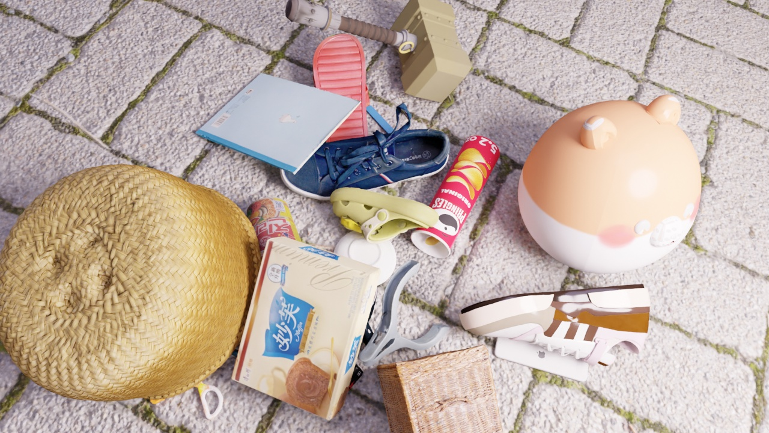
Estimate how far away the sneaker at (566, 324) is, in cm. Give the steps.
Edges: (462, 326), (649, 309)
Real size across the view ~ 28.6 cm
Apparent size = sqrt((649 - 462)**2 + (326 - 309)**2) = 188 px
Focal length ~ 550 px
Depth = focal length * real size / apparent size = 550 * 28.6 / 188 = 83.7 cm
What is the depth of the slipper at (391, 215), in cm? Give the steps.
Edges: (329, 200), (436, 222)
Real size across the view ~ 17.4 cm
Apparent size = sqrt((436 - 329)**2 + (222 - 200)**2) = 109 px
Depth = focal length * real size / apparent size = 550 * 17.4 / 109 = 87.8 cm
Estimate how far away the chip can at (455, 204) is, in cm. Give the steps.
Edges: (486, 137), (427, 254)
Real size across the view ~ 22.4 cm
Apparent size = sqrt((486 - 427)**2 + (254 - 137)**2) = 131 px
Depth = focal length * real size / apparent size = 550 * 22.4 / 131 = 94.0 cm
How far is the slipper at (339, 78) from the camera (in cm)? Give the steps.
Edges: (335, 35), (346, 139)
Real size across the view ~ 19.4 cm
Apparent size = sqrt((346 - 335)**2 + (139 - 35)**2) = 105 px
Depth = focal length * real size / apparent size = 550 * 19.4 / 105 = 101.6 cm
